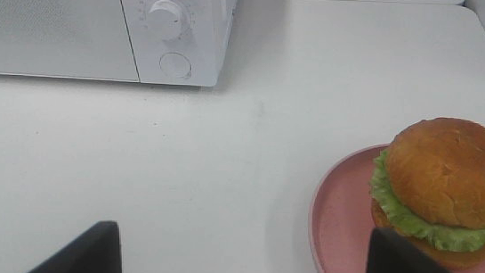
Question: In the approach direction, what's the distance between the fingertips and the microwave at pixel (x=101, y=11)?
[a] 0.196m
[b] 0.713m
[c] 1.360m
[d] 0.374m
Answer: d

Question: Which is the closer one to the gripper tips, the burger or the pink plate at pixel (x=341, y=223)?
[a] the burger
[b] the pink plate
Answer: a

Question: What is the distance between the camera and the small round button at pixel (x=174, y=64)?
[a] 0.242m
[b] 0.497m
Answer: b

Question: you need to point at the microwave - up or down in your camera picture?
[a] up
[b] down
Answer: a

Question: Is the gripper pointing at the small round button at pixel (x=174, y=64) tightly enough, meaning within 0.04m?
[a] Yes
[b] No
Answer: b

